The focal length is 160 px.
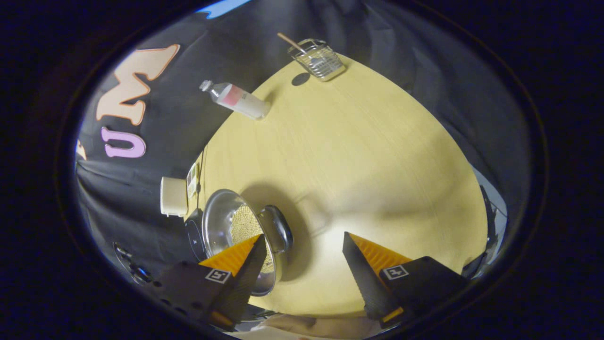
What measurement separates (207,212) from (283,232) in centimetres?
23.9

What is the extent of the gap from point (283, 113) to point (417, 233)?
37.1cm

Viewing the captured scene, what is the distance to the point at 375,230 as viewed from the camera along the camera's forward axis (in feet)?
0.599

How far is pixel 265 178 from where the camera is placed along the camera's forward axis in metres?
0.319

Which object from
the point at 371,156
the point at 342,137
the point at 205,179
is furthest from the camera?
the point at 205,179

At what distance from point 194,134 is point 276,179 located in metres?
0.488

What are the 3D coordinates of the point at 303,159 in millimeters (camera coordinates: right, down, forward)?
(2, -29, 272)

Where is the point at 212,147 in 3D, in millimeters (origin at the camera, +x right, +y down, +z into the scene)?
(-371, -124, 535)

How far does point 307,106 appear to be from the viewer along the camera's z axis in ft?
0.951

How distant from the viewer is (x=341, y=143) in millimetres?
237

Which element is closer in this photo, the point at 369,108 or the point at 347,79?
the point at 369,108

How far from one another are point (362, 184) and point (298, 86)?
12.00 inches

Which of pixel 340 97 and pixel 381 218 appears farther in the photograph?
pixel 340 97

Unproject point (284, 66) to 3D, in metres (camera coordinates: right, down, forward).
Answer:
(-0.061, -0.407, 0.382)

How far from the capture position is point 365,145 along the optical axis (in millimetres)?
213

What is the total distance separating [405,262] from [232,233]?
393mm

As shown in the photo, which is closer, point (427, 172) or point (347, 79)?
point (427, 172)

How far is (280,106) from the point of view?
33.8 centimetres

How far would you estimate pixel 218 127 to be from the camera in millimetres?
530

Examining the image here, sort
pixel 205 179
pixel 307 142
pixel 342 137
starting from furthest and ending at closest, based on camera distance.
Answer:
pixel 205 179 > pixel 307 142 > pixel 342 137

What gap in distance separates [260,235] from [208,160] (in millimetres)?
543

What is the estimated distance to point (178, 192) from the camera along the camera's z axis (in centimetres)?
64.5

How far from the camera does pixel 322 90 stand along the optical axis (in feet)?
0.911
